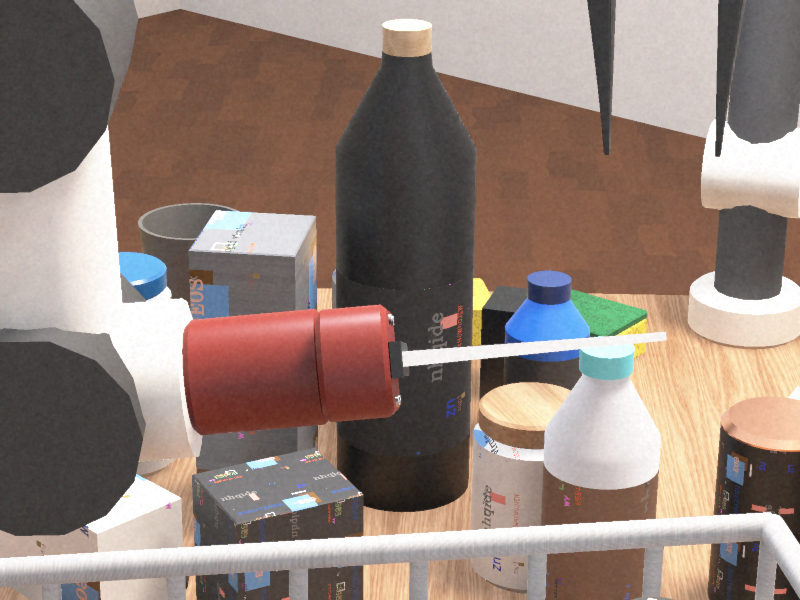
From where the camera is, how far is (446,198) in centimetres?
118.5

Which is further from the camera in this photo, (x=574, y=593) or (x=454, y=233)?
(x=454, y=233)

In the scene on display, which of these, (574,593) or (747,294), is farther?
(747,294)

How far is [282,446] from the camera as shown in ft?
3.918

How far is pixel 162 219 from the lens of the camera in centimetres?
147.3

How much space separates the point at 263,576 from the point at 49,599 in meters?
0.298

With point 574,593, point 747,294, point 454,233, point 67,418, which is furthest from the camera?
point 747,294

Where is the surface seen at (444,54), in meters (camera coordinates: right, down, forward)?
(0.107, -0.591, 4.679)

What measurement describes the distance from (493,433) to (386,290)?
125 millimetres

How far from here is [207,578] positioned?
3.633 feet

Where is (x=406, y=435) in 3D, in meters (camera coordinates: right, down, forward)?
(0.004, 0.086, 1.237)

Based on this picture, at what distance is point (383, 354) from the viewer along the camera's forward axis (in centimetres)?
88.1

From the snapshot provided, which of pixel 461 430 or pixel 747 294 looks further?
pixel 747 294

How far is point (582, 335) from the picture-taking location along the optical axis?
1.313 metres

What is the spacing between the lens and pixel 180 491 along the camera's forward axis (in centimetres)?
128.2

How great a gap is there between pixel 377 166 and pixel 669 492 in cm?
30.5

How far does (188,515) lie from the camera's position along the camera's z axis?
4.107 feet

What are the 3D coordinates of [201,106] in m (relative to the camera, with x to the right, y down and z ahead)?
(-0.452, -0.441, 4.426)

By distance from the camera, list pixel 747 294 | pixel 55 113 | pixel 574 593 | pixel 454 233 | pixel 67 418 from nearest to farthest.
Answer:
pixel 55 113, pixel 67 418, pixel 574 593, pixel 454 233, pixel 747 294

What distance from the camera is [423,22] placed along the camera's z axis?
3.896ft

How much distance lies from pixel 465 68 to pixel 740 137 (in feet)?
10.520

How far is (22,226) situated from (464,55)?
12.532ft

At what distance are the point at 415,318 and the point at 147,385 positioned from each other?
32.6cm
